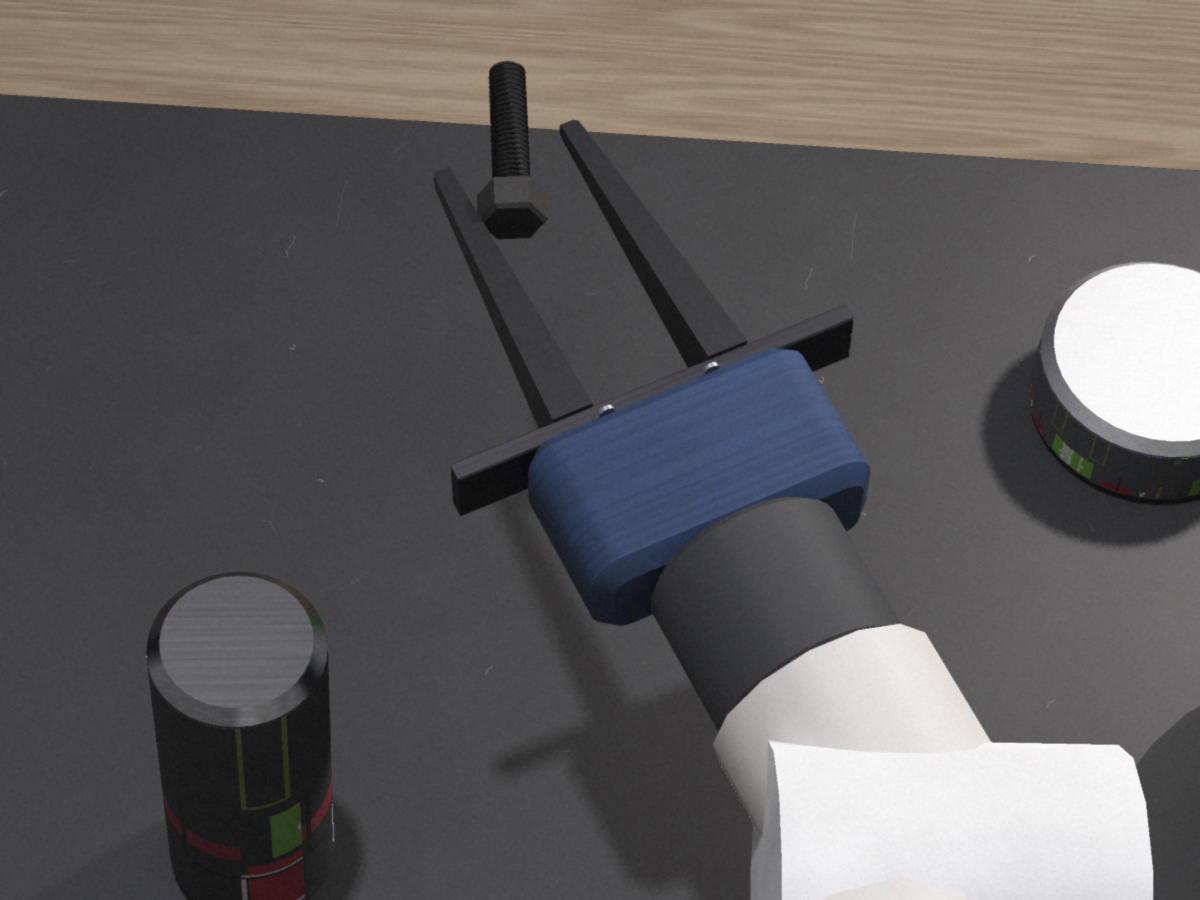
**Question:** What is the distance between the camera and the bolt @ (511, 182)?
**Answer:** 101.6 cm

**Question:** How far is the can @ (243, 738) located from the point at (258, 758)?
**Answer:** 1.4 cm

**Question:** the depth at the can @ (243, 738)?
**Answer:** 97.3 cm

**Question:** I want to know how far the point at (980, 654) is from the camera.
**Answer:** 114.6 cm

**Question:** Quick one: depth of the point at (258, 758)?
**Answer:** 98.4 cm

**Question:** Find the depth of the point at (1154, 835).
**Answer:** 109.4 cm

**Question:** Length of the straight line joining the bolt @ (511, 182) and the point at (317, 257)?
**Answer:** 22.5 cm

**Question:** From the camera, how far is the point at (317, 257)?
**Answer:** 122.7 cm

